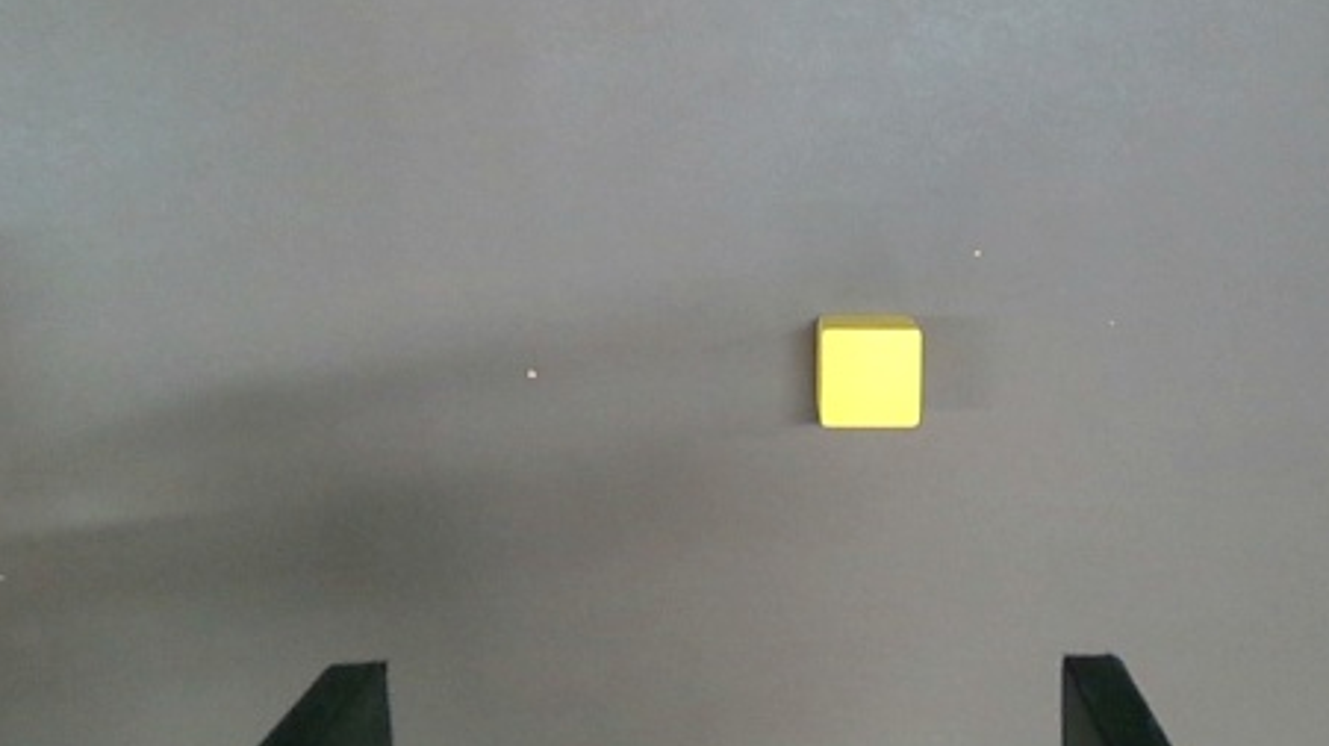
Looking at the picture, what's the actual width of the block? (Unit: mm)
54 mm.
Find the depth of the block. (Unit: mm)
572 mm.
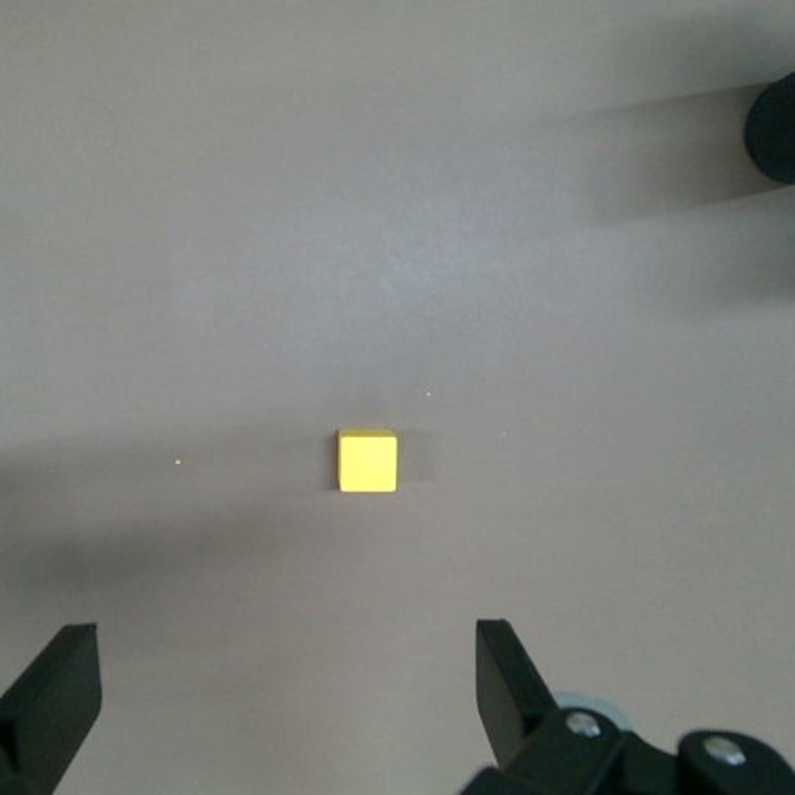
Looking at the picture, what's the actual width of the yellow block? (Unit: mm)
54 mm.
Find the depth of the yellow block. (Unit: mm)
572 mm.
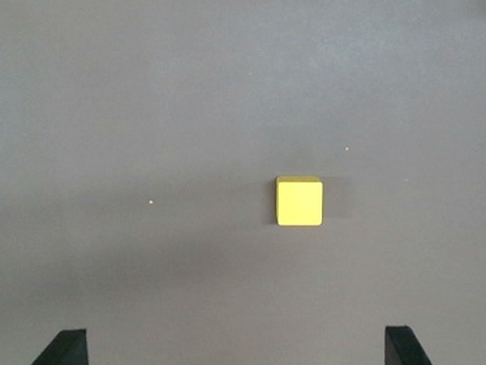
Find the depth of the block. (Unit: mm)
575 mm.
